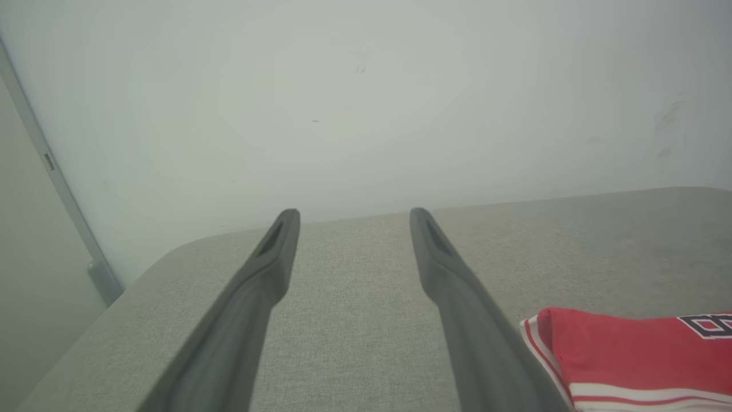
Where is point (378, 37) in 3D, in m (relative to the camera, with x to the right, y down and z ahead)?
(0.026, -0.314, 0.546)

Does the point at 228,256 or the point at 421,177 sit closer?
the point at 228,256

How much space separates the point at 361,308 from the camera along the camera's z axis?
0.300 m

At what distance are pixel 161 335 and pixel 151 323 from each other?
0.113ft

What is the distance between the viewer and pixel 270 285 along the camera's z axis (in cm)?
7.7

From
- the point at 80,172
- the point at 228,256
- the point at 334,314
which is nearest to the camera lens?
the point at 334,314

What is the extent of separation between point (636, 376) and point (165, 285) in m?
0.525

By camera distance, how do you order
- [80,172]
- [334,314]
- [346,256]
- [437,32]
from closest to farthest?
[334,314]
[346,256]
[437,32]
[80,172]

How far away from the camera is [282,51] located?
54.8 cm

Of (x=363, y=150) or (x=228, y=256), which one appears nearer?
(x=228, y=256)

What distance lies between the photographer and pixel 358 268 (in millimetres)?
364

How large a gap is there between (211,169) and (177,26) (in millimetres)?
289

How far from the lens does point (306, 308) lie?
30.8 cm

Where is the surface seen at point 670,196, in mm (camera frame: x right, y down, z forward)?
(546, -1, 473)

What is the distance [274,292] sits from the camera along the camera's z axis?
8.0 centimetres

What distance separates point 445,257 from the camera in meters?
0.080

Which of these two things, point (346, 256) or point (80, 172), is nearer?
point (346, 256)

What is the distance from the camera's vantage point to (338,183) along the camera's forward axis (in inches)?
25.81

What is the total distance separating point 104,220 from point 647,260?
1049 mm

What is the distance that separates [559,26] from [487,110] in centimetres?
21.2

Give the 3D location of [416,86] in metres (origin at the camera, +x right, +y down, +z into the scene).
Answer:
(0.106, -0.231, 0.582)

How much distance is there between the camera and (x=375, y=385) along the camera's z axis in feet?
0.741

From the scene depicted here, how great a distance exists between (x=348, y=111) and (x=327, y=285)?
0.388m
